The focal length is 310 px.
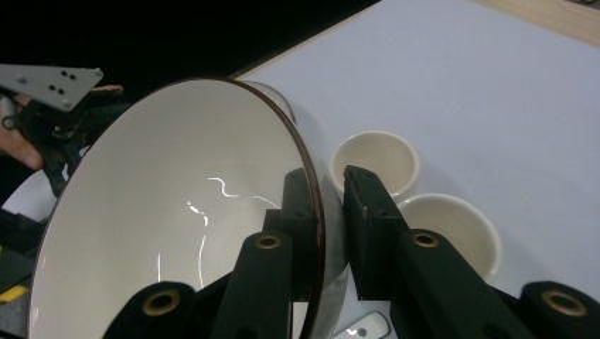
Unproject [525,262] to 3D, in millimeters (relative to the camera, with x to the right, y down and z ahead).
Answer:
(161, 66, 217)

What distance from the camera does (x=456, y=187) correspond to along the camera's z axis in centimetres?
26.2

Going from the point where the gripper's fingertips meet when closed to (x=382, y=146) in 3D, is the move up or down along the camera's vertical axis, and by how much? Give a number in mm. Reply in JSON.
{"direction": "up", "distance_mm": 24}

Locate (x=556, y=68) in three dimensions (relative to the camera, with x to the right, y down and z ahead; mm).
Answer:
(262, -103, 311)

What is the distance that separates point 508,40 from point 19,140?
526mm

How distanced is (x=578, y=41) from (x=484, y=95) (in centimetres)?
12.2

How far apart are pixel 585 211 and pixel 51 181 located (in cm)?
47.0

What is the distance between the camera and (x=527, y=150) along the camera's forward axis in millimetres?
267

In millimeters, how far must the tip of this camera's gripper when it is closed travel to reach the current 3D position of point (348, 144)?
127

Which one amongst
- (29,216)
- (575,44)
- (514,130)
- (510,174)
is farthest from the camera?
(29,216)

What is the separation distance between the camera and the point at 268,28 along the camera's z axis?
80.8cm

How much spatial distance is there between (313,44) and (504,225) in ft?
1.092

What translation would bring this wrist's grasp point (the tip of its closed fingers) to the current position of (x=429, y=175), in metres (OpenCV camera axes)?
(0.108, -0.001, 0.163)

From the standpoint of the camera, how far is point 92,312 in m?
0.123

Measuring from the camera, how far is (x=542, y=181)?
24.7cm

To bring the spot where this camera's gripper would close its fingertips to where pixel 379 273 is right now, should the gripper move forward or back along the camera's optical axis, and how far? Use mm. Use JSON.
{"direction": "back", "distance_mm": 39}

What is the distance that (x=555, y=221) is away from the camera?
22.8cm

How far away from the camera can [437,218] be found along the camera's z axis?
0.197m

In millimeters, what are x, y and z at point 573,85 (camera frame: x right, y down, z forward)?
(264, -81, 294)

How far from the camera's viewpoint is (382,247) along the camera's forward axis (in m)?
0.072

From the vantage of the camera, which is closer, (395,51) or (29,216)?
(395,51)

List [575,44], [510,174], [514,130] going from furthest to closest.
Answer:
[575,44]
[514,130]
[510,174]

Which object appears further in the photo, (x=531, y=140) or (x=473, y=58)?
(x=473, y=58)

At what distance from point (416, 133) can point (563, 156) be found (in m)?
0.119

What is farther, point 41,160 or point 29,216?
point 29,216

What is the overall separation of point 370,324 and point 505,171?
0.172m

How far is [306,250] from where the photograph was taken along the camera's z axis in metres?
0.070
